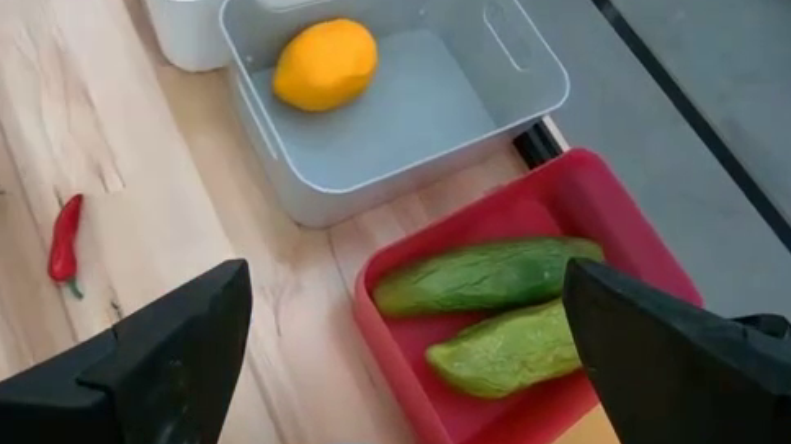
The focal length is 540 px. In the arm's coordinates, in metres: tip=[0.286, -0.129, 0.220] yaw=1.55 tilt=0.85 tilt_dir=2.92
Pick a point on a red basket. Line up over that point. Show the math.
Red basket: at (569, 199)
Where the gripper would land: (291, 399)
Offset right in the image ≈ 0.179 m
Offset up in the image ≈ 0.131 m
Image right, in the arm's axes = (cos(yaw), sin(yaw)) = (cos(1.55), sin(1.55)) = (0.021, 1.000)
Image up, in the arm's axes = (-sin(yaw), cos(yaw)) = (-1.000, 0.021)
Move = offset right × image right + offset up × image up = 0.179 × (0.021, 1.000) + 0.131 × (-1.000, 0.021) = (-0.127, 0.182) m
Target = tip + move = (0.286, -0.129) + (-0.127, 0.182) = (0.159, 0.053) m
Distance to move = √((-0.127)² + 0.182²) = 0.222 m
Lined up before the move (within 0.02 m)? 0.222 ≥ 0.02, so no
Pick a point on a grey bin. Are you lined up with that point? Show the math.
Grey bin: at (471, 75)
Where the gripper would land: (291, 399)
Offset right in the image ≈ 0.124 m
Offset up in the image ≈ 0.240 m
Image right, in the arm's axes = (cos(yaw), sin(yaw)) = (cos(1.55), sin(1.55)) = (0.021, 1.000)
Image up, in the arm's axes = (-sin(yaw), cos(yaw)) = (-1.000, 0.021)
Move = offset right × image right + offset up × image up = 0.124 × (0.021, 1.000) + 0.240 × (-1.000, 0.021) = (-0.237, 0.129) m
Target = tip + move = (0.286, -0.129) + (-0.237, 0.129) = (0.049, 0.000) m
Distance to move = √((-0.237)² + 0.129²) = 0.270 m
Lined up (within 0.02 m)? 0.270 ≥ 0.02, so no
